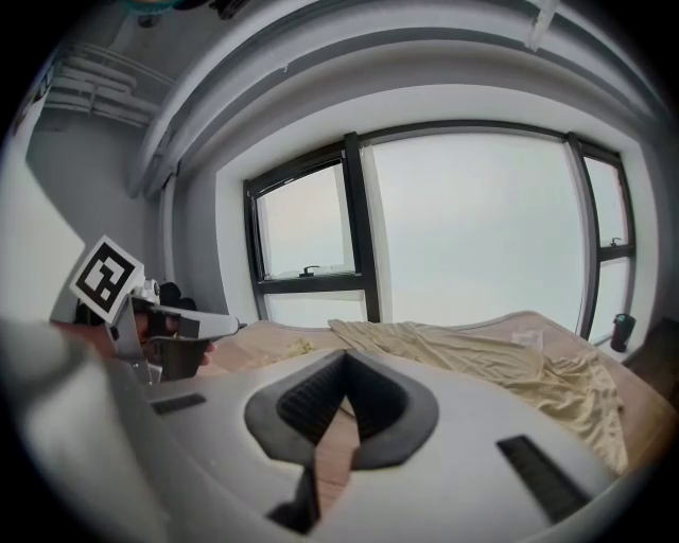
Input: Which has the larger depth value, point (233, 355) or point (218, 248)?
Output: point (218, 248)
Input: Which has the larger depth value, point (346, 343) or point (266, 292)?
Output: point (266, 292)
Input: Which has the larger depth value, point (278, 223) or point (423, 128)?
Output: point (278, 223)
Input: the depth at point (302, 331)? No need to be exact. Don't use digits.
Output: six hundred eighty-one millimetres
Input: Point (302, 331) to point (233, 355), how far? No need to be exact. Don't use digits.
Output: three hundred three millimetres
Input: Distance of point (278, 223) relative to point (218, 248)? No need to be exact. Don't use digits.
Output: four hundred seventy-six millimetres
